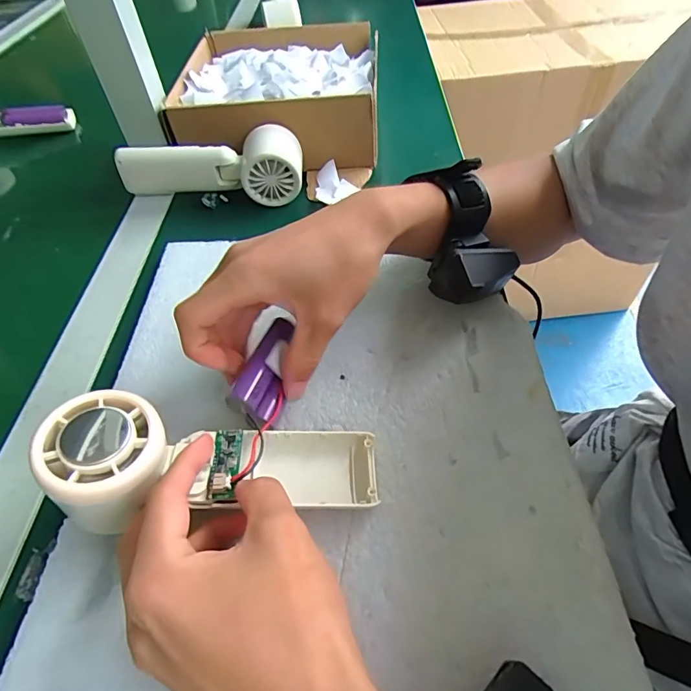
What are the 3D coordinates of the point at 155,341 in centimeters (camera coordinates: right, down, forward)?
(-13.4, -0.3, 31.8)

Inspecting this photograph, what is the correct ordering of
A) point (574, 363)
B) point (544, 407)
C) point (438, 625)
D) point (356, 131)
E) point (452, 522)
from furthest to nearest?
point (574, 363), point (356, 131), point (544, 407), point (452, 522), point (438, 625)

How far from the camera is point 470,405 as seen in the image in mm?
275

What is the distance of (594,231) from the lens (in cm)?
33.8

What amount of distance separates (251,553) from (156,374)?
0.167m

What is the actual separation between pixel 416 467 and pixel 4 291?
0.714 metres

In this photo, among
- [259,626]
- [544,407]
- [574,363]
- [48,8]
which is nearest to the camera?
[259,626]

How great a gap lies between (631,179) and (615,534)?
26.8 cm

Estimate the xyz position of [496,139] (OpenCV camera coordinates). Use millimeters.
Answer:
(297, -406, 887)

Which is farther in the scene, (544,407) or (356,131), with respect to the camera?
(356,131)

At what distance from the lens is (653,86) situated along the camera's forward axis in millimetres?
281

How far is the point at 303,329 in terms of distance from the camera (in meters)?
0.249

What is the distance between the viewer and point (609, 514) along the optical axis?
0.367 meters

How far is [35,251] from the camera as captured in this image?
2.167 ft

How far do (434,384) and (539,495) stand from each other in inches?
3.42

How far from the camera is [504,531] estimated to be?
0.757 feet

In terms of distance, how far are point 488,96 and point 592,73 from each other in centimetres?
19.2

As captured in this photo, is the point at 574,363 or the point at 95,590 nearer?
the point at 95,590

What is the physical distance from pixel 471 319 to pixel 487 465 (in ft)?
0.359

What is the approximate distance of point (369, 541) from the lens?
23.1cm

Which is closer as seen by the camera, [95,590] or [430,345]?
[95,590]

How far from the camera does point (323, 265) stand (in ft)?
0.781

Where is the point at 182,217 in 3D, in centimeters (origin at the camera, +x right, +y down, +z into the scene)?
(-15.3, -12.1, 42.3)
